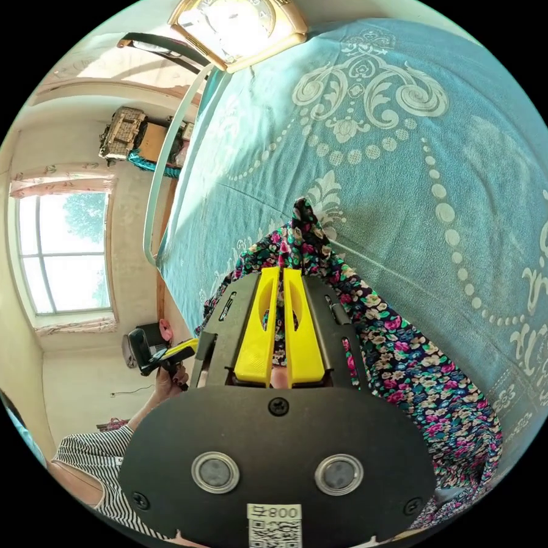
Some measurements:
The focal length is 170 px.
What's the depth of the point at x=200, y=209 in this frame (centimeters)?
39.1
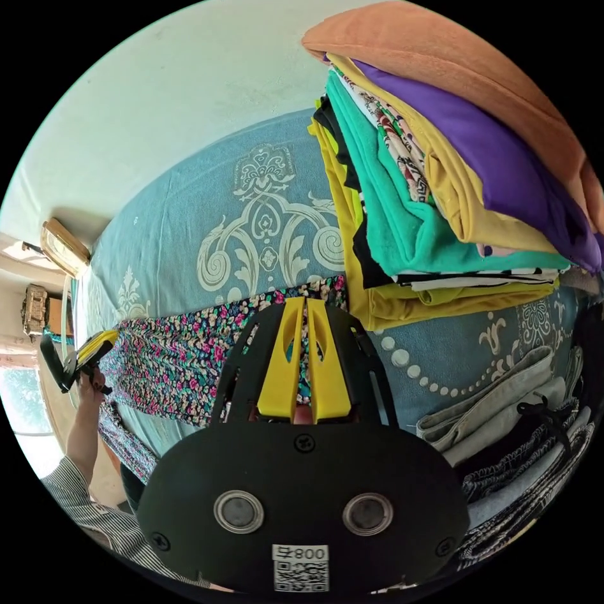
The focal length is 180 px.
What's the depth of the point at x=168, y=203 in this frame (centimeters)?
28.3
